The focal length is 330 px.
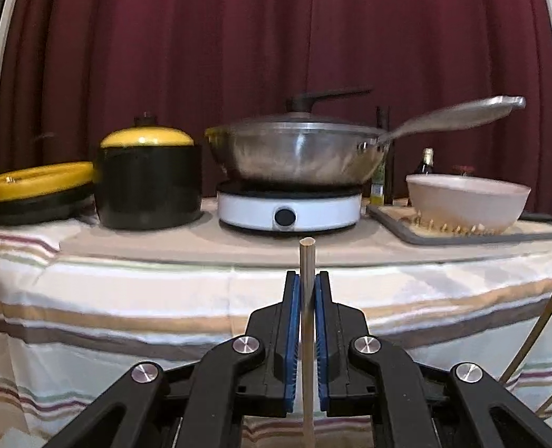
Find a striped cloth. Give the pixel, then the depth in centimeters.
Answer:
[97, 310], 36.8 centimeters

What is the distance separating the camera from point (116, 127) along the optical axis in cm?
80.6

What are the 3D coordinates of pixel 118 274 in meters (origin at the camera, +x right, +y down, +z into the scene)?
(-0.217, 0.072, 0.409)

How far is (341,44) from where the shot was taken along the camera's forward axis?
0.76 metres

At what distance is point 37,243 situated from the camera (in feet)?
1.47

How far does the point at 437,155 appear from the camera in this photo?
82.8 centimetres

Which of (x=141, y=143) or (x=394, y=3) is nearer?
(x=141, y=143)

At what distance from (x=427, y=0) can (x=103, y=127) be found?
1.01 metres

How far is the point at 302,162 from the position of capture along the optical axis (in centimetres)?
44.2

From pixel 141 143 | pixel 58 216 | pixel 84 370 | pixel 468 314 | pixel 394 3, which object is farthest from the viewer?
pixel 394 3

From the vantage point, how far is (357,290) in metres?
0.39

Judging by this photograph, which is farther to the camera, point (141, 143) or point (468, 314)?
point (141, 143)

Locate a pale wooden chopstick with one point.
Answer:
(308, 336)

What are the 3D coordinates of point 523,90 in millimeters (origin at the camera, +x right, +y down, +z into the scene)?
(687, -366, 656)

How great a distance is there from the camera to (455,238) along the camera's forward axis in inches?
17.30

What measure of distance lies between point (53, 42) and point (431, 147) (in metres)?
1.19

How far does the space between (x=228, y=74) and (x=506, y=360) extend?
34.75 inches

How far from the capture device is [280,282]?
1.344 feet

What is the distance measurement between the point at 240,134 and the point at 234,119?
40.4 centimetres
